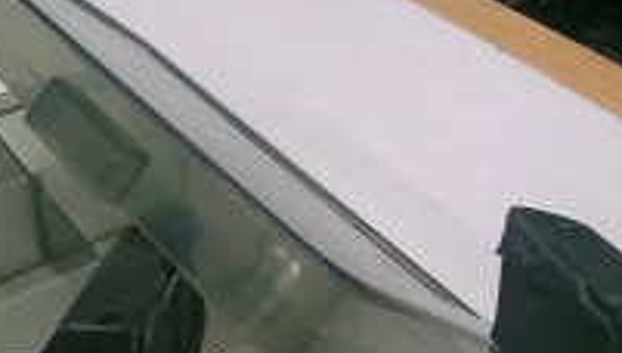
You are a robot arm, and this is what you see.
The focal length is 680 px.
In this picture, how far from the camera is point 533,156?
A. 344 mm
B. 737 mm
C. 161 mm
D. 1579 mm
A.
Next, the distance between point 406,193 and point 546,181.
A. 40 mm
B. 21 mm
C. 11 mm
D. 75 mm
D.
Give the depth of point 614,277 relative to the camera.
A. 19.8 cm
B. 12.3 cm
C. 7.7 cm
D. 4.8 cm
C.
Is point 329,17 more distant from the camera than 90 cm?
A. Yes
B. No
B.
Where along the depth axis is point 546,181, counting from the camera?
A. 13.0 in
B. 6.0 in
A.
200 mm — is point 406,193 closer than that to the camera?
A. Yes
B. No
B.
